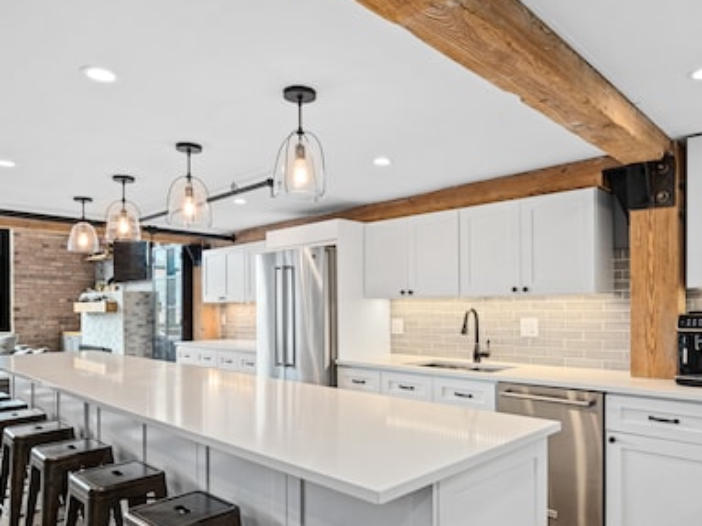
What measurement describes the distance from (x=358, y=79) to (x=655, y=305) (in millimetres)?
2019

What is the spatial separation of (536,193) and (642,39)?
69.6 inches

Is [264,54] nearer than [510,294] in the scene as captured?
Yes

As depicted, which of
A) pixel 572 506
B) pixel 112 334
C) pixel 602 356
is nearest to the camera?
pixel 572 506

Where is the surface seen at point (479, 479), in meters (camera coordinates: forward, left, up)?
(1.59, -0.39, -0.65)

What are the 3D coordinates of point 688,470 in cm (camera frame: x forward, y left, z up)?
(245, -160, -98)

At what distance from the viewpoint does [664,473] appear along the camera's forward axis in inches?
99.0

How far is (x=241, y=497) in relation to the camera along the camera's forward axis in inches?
81.1

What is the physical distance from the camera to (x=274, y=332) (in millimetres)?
4892

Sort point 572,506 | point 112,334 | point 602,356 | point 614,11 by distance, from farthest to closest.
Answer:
1. point 112,334
2. point 602,356
3. point 572,506
4. point 614,11

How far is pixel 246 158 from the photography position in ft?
11.5

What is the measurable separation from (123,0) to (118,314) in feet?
22.6

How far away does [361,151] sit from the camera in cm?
330

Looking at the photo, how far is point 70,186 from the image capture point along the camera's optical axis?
14.1 feet

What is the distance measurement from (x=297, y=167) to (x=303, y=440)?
3.65 ft

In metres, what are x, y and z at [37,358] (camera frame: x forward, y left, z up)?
(4.43, 2.45, -0.77)

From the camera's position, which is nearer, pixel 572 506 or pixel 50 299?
pixel 572 506

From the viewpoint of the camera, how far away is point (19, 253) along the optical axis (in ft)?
28.1

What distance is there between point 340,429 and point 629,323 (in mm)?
2324

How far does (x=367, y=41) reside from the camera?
198 centimetres

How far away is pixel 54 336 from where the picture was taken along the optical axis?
884cm

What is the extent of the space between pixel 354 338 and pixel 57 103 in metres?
2.65

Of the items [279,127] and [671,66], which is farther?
[279,127]
